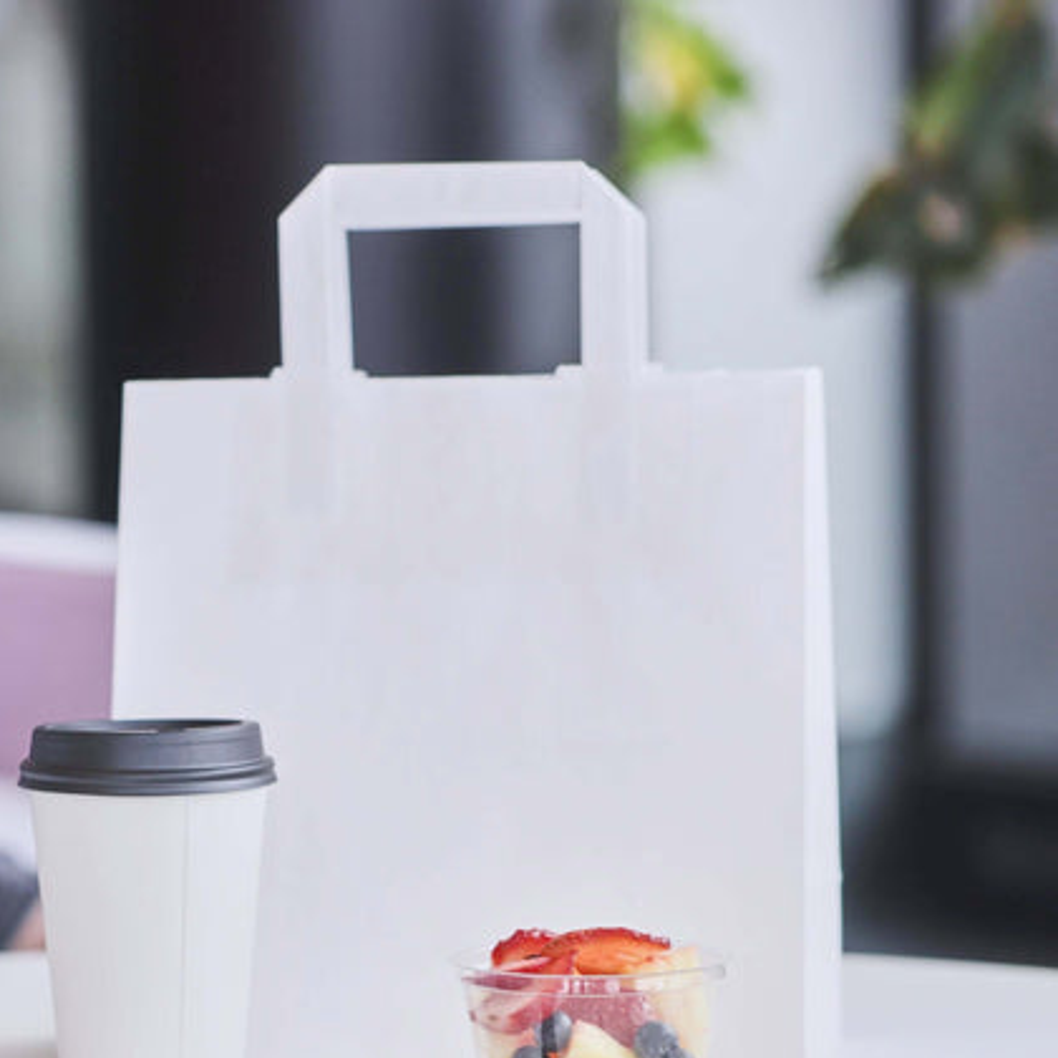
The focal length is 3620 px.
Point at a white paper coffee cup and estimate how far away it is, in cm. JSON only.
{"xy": [147, 908], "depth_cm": 128.0}
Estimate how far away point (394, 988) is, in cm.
140.1
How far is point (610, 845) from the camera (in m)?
1.39
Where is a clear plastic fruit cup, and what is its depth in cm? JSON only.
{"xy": [593, 1054], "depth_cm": 123.6}
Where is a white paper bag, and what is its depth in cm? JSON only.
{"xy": [500, 641], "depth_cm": 139.6}
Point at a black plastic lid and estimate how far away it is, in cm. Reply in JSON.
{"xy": [147, 756], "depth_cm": 126.7}
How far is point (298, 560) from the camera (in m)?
1.41
